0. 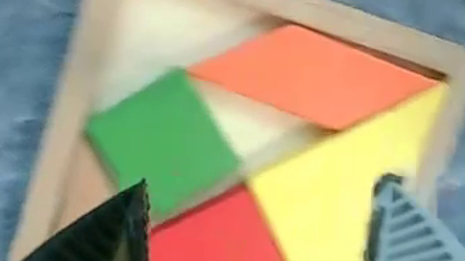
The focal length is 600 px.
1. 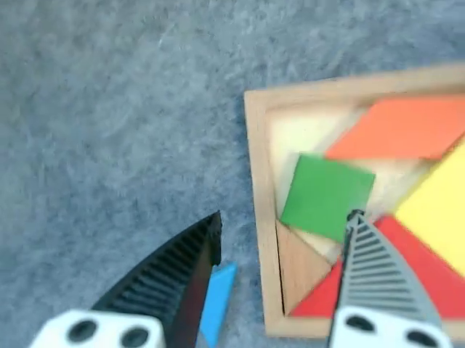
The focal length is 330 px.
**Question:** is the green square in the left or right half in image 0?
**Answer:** left

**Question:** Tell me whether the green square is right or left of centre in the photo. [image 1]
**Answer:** right

